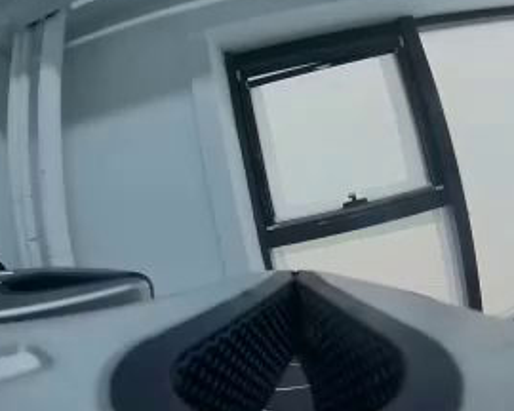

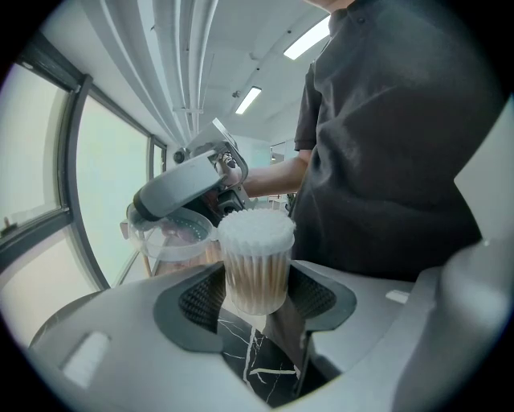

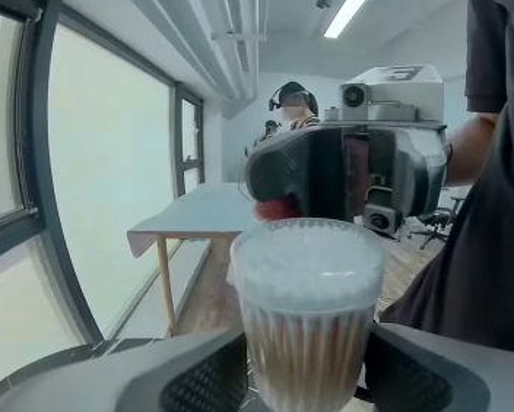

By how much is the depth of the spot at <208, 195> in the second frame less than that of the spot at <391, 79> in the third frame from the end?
1.1 metres
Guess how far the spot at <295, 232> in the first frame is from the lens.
1.3 metres
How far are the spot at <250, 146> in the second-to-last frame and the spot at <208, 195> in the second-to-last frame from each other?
4.6 metres
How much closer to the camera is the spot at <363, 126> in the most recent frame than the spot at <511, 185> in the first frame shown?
1.0 metres
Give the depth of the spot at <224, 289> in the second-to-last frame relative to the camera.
0.1 metres
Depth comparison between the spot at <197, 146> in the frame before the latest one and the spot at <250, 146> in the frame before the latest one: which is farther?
the spot at <250, 146> in the frame before the latest one
